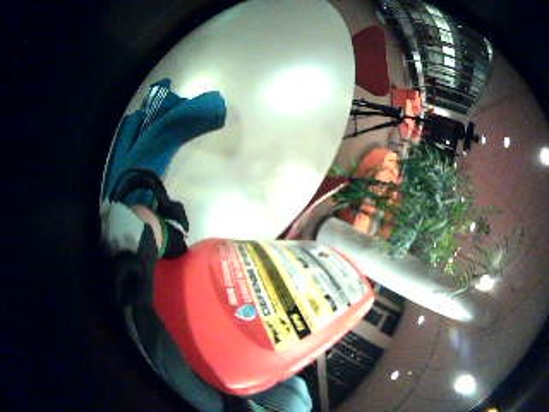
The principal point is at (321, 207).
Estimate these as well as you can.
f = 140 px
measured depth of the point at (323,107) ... 29.8 centimetres.
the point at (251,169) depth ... 24.0 centimetres.
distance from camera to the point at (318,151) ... 34.8 centimetres.
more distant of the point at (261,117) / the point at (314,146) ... The point at (314,146).
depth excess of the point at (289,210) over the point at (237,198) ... 11.3 centimetres.
